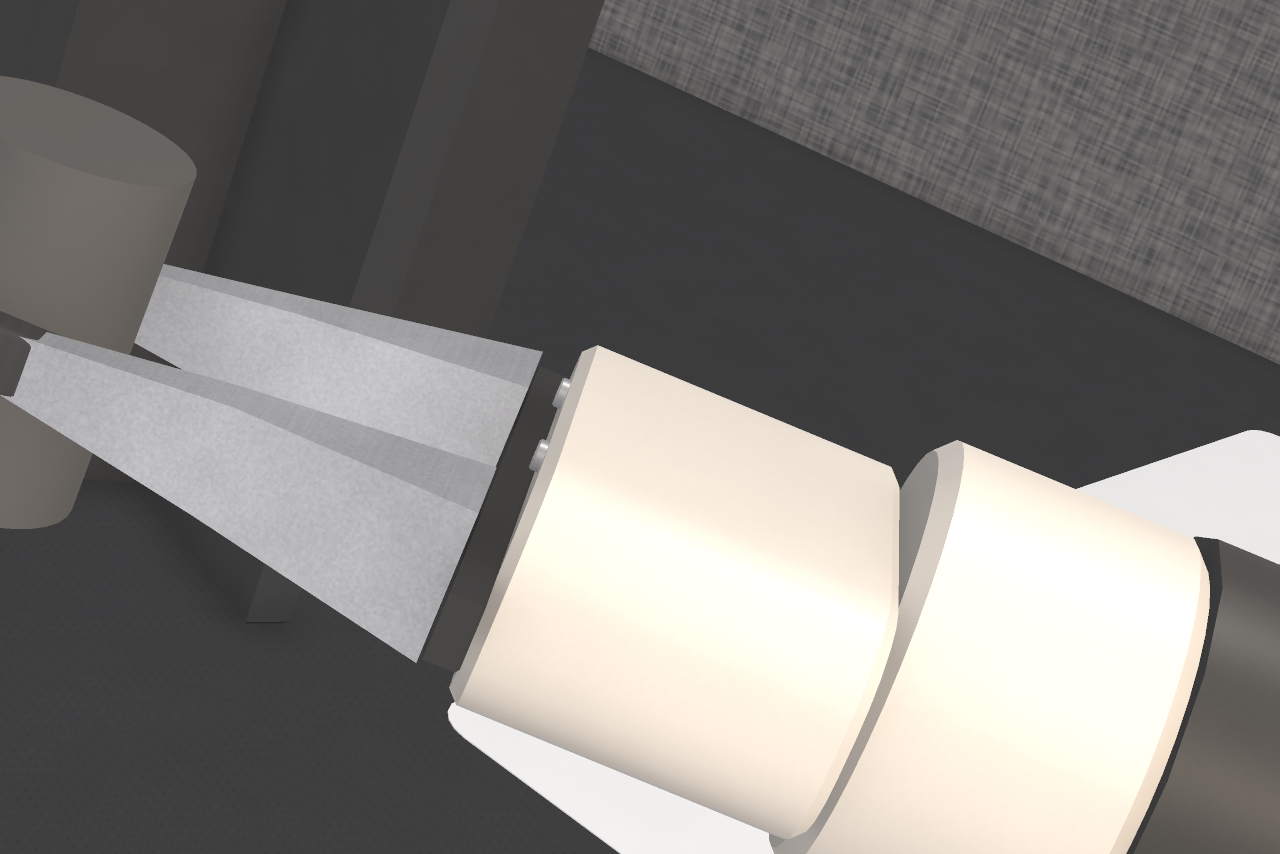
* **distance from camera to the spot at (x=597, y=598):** 47.2 centimeters
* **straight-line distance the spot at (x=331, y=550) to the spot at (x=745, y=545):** 6.1 centimeters
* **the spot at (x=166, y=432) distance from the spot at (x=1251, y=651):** 16.6 centimeters
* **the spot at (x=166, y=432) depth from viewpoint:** 48.7 centimeters
